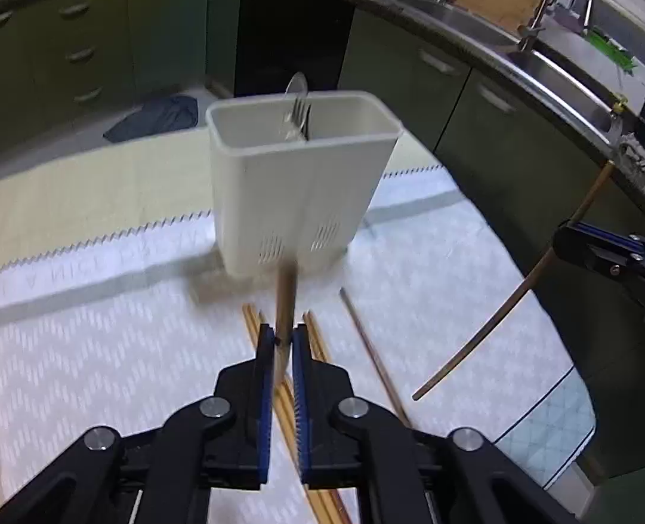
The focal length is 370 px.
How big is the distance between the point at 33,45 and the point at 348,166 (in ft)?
5.10

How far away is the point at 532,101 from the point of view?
0.68m

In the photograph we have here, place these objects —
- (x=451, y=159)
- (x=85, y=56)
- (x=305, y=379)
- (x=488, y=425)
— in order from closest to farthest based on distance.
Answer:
(x=305, y=379) < (x=488, y=425) < (x=451, y=159) < (x=85, y=56)

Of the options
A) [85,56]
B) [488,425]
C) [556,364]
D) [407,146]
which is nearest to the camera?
[488,425]

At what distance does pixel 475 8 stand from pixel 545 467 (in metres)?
1.40

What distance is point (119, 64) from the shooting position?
4.311 feet

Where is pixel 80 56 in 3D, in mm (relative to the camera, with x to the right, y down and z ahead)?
(-1021, -889, 1140)

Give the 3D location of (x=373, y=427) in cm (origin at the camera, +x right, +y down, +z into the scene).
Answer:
(1.2, 3.5, 7.3)

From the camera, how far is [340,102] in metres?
0.29

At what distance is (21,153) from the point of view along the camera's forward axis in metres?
1.25

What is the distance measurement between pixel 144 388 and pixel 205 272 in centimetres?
12.8

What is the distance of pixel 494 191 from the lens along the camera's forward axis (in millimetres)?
886

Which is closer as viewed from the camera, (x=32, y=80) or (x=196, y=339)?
(x=196, y=339)

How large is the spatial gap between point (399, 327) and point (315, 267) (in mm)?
105

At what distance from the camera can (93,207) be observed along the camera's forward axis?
359 millimetres

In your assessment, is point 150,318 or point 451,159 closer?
point 150,318

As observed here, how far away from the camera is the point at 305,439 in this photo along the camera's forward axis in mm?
74

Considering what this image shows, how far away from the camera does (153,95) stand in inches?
63.03

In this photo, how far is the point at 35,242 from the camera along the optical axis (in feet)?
1.04

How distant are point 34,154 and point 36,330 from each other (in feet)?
5.26

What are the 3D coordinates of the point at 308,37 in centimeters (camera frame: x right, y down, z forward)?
(-3.1, -76.7, 109.3)

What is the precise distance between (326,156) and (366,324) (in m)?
0.17
